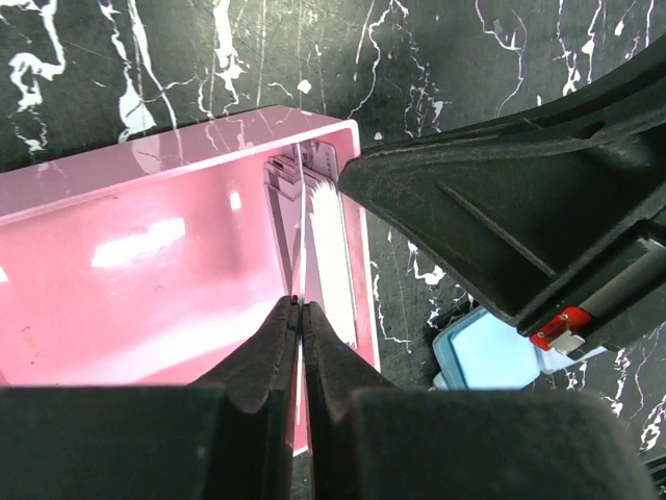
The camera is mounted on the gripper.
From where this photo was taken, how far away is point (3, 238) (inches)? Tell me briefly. Point (3, 238) sits 7.6 inches from the camera.
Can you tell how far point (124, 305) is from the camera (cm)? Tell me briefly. In this image, the depth of point (124, 305) is roughly 22.8 centimeters.
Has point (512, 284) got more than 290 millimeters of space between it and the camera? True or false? False
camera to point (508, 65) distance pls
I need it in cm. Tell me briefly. Relative to the camera, point (508, 65) sits at a depth of 25.1 centimeters.
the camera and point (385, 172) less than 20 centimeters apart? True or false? True
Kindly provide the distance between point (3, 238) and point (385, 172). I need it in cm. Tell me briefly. Point (3, 238) and point (385, 172) are 17.2 centimeters apart.
